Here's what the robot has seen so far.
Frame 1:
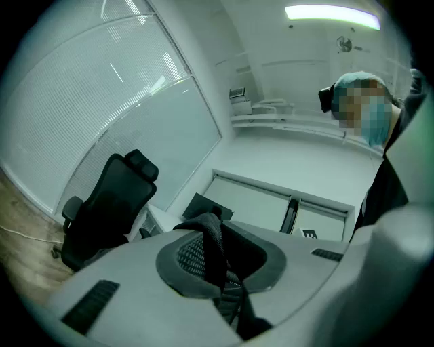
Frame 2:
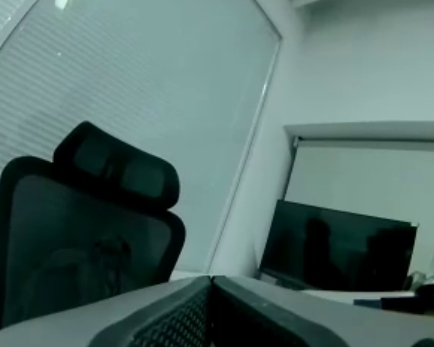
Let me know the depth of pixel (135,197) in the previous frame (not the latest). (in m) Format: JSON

{"result_m": 0.81}

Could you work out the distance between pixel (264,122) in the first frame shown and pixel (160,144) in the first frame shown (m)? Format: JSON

{"result_m": 1.87}

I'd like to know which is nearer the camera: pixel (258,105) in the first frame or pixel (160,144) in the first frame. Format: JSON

{"result": "pixel (160,144) in the first frame"}

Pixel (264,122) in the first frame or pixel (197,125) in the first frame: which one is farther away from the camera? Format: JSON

{"result": "pixel (264,122) in the first frame"}

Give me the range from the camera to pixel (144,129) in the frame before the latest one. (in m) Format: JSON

{"result_m": 0.96}

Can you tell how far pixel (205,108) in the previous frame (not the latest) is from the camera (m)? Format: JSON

{"result_m": 1.54}

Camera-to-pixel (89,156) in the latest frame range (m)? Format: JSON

{"result_m": 0.54}

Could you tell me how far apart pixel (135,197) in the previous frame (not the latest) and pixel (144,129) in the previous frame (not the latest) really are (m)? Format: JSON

{"result_m": 0.73}

